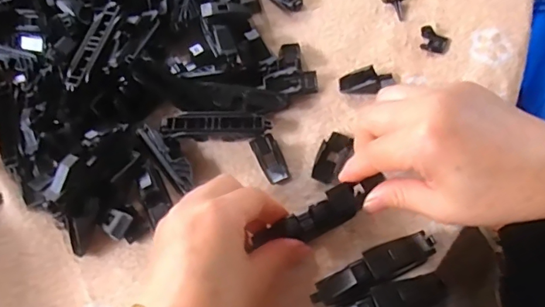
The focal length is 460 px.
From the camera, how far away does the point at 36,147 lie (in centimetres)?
34.8

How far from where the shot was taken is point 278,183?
1.072 ft

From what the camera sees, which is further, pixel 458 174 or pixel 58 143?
pixel 58 143

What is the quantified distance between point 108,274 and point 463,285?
1.476ft

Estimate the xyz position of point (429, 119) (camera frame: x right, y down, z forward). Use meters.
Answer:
(0.081, -0.018, 0.235)

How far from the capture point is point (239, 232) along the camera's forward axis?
0.250 metres

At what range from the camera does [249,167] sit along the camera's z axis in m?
0.337

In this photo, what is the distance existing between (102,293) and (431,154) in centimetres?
22.9

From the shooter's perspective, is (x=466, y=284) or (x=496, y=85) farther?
(x=466, y=284)

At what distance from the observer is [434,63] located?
14.12 inches

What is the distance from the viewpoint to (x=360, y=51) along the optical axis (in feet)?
1.227

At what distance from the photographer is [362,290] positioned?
0.268 metres

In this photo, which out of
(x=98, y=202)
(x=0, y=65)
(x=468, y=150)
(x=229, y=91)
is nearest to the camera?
(x=468, y=150)

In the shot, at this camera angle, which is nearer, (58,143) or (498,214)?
(498,214)

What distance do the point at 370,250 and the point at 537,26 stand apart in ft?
3.032

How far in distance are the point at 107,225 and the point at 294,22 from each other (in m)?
0.229

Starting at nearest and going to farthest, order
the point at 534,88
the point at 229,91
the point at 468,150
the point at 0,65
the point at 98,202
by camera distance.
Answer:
the point at 468,150, the point at 98,202, the point at 229,91, the point at 0,65, the point at 534,88

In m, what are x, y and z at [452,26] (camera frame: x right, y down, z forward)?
(0.146, -0.103, 0.373)

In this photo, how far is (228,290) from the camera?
0.764 feet

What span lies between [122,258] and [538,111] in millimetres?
971

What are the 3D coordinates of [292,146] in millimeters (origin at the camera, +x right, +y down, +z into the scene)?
(15, -5, 338)

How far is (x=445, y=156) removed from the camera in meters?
0.230

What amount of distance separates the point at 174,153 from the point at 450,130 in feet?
0.664
